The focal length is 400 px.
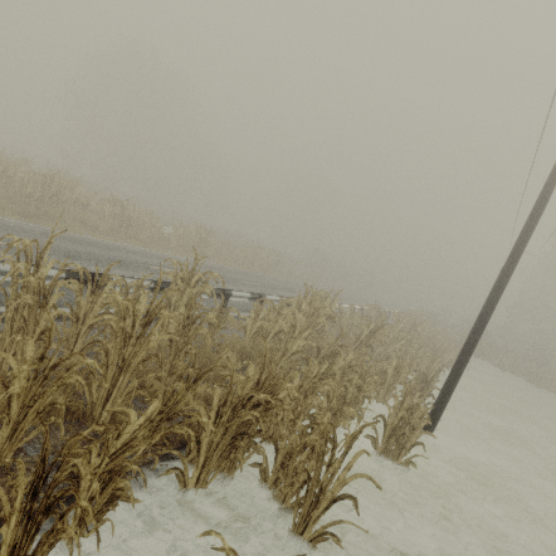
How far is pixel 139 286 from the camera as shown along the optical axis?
6.19 meters

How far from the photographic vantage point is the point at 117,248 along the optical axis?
15.5 metres

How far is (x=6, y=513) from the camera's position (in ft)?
8.40

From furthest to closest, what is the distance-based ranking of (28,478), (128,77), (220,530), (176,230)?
(128,77)
(176,230)
(220,530)
(28,478)

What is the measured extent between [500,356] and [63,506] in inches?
1344

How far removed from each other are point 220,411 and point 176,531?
1.35 meters

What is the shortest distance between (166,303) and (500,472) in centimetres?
946

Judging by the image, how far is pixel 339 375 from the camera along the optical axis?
26.1ft

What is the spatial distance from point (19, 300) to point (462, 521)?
759cm

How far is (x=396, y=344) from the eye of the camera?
14.8 metres

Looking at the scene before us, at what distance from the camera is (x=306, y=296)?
10.5 meters

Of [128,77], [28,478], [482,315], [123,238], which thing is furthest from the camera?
[128,77]

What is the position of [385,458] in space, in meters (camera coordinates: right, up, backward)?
(2.05, -3.44, -7.24)

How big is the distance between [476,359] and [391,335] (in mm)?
21755

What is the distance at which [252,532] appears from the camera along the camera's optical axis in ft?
15.2

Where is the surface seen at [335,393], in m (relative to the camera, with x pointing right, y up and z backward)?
(0.90, -1.79, -6.05)

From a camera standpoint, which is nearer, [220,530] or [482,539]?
[220,530]

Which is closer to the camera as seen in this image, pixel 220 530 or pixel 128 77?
pixel 220 530

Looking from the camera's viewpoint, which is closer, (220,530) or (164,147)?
(220,530)

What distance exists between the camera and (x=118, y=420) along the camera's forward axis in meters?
4.77

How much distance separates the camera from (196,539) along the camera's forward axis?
14.0ft
